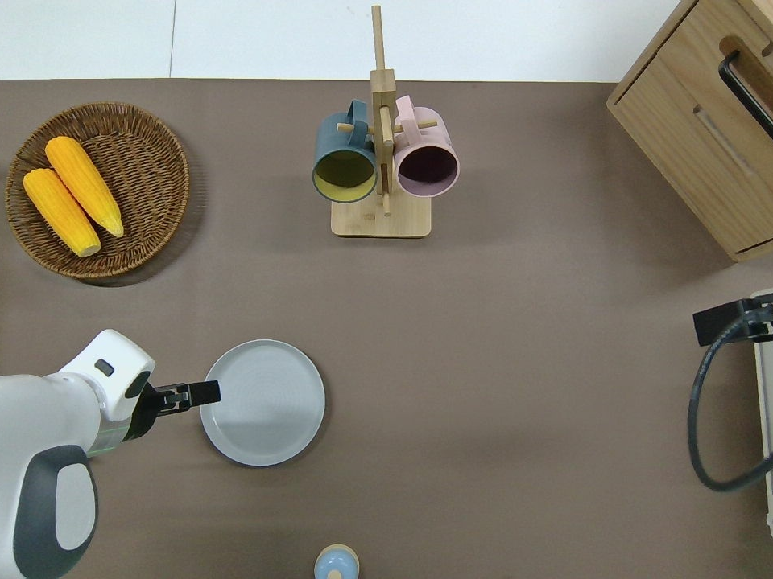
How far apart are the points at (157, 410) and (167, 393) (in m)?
0.024
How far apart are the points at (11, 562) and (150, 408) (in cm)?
20.9
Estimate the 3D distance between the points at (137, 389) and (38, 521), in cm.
15.4
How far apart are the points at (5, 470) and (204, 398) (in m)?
0.243
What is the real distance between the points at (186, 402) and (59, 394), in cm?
15.9
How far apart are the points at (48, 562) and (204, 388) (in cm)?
25.2
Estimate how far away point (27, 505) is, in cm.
44.4
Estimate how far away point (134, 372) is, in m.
0.562
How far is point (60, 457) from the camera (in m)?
0.474
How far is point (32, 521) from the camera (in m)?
0.443
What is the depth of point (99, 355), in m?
0.566
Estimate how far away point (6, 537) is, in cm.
43.5
